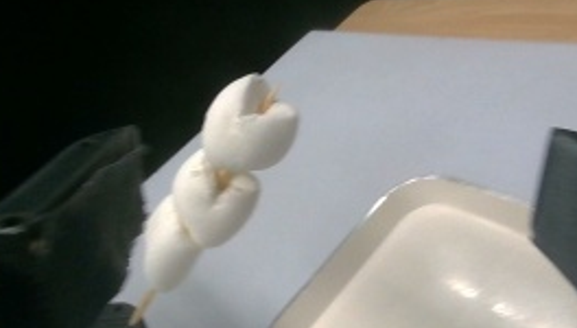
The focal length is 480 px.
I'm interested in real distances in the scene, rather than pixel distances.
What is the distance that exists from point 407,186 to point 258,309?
4.69 inches

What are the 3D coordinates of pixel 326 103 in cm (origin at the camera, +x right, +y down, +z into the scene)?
(3.5, -5.6, 43.9)

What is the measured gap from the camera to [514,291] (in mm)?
227

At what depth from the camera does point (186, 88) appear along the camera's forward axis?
1159mm

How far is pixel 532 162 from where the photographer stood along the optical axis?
10.80 inches

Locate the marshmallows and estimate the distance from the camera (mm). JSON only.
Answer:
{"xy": [221, 182], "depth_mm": 138}

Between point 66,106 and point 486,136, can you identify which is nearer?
point 486,136

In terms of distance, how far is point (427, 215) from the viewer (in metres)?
0.285

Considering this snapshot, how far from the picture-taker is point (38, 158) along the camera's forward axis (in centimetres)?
103.1

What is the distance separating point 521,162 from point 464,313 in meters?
0.100

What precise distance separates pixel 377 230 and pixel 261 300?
8.7 centimetres

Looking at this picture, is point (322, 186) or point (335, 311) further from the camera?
point (322, 186)

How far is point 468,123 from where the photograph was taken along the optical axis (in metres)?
0.325

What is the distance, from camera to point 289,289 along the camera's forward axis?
302mm

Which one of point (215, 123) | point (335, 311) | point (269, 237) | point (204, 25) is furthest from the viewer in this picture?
point (204, 25)

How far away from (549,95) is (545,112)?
0.66 inches

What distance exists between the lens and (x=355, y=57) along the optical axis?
0.476 meters

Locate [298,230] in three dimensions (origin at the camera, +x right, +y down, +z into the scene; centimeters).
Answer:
(0.7, 4.6, 33.7)
